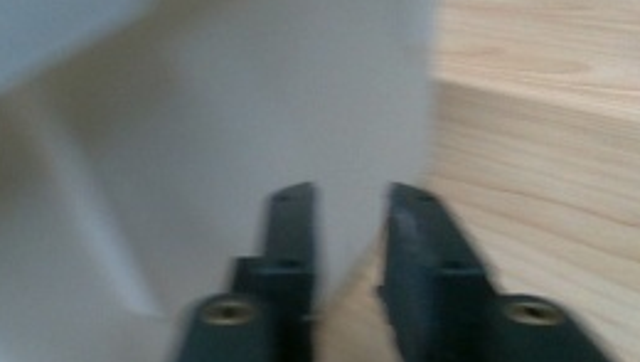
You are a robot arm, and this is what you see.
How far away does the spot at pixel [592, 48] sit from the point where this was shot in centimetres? 27.0 cm.
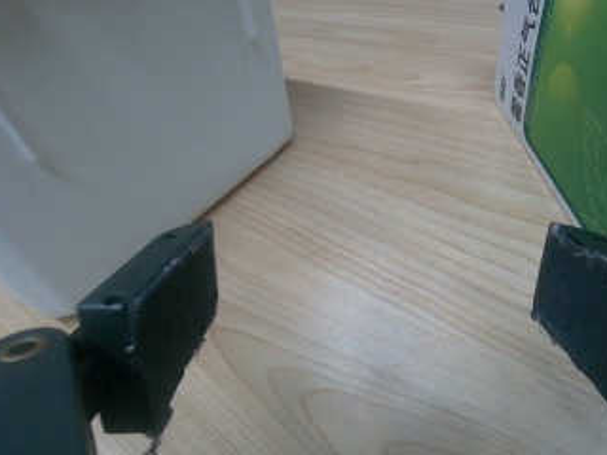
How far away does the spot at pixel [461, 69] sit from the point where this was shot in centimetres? 28.3 cm.
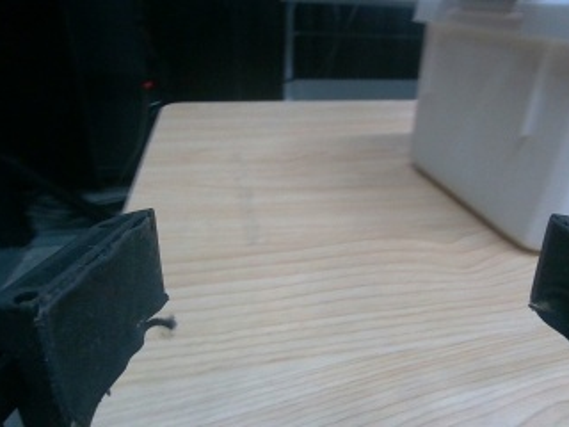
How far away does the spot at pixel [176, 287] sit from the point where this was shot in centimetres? 20.0 cm.
